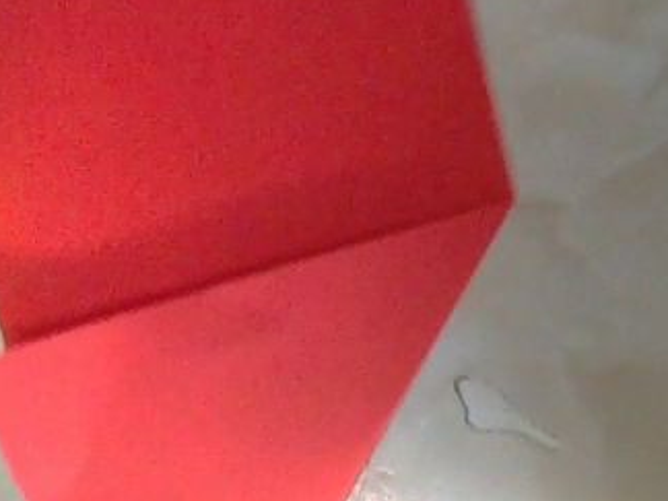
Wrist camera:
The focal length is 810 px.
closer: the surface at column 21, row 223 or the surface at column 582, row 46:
the surface at column 582, row 46
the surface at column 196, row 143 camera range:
5.1 inches
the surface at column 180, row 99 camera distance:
5.1 inches
